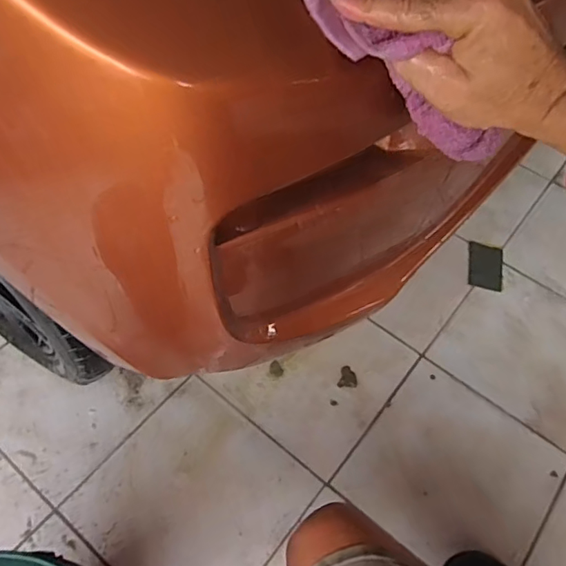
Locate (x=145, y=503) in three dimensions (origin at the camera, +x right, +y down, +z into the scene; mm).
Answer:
(-212, 340, 818)

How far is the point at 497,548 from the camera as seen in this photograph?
818 millimetres

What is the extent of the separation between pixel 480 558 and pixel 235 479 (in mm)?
385

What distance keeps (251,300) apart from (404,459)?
39.1 cm

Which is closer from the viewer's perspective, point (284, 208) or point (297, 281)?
point (284, 208)

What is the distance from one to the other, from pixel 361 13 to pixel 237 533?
739 millimetres

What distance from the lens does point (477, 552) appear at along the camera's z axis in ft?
2.569

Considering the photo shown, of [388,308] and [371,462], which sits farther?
[388,308]

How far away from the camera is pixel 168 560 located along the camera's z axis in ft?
2.559

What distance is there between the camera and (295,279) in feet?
2.571

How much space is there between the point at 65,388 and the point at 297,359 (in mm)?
406

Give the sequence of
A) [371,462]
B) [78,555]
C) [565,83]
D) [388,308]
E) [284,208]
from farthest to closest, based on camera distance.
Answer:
[388,308], [371,462], [78,555], [284,208], [565,83]

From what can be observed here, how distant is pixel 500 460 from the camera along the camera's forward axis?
2.939 ft

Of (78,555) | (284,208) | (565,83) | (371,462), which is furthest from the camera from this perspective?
(371,462)

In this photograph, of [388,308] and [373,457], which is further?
[388,308]

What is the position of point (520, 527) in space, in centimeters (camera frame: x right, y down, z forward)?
(37.8, 38.9, 84.3)

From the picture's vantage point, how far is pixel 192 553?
788 millimetres

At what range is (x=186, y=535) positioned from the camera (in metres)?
0.799

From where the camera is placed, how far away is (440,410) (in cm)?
93.6

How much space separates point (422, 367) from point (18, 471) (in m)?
0.701

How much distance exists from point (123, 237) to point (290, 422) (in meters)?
0.544

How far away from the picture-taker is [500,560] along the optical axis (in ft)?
2.617

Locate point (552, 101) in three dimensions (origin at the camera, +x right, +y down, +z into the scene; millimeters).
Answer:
(162, -109, 319)
